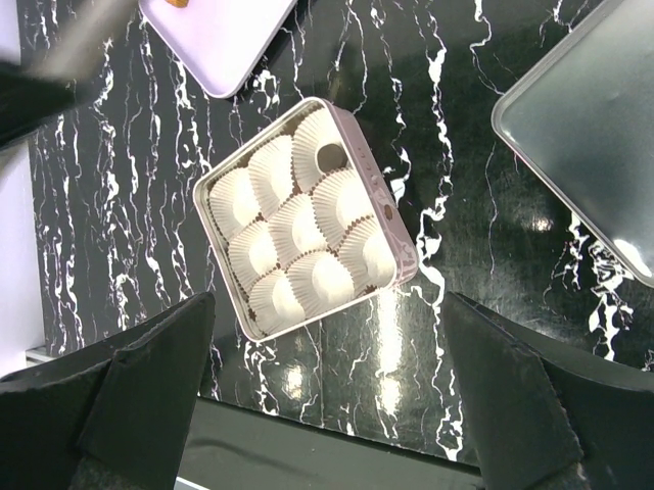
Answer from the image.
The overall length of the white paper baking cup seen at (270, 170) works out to 7.3 centimetres.
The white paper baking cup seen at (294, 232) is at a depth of 40.3 centimetres.
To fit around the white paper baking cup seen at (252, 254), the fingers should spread 5.6 centimetres.
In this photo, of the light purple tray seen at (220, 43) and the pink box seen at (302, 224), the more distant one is the light purple tray.
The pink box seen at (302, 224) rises 5.5 centimetres from the counter.
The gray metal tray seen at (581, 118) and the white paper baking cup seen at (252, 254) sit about 31.8 centimetres from each other.
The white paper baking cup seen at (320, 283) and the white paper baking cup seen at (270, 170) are 12.6 centimetres apart.
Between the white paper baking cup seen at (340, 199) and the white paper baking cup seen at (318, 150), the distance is 5.5 centimetres.
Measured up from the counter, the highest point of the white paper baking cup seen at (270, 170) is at 3.2 centimetres.
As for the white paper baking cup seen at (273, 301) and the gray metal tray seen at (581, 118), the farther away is the white paper baking cup.
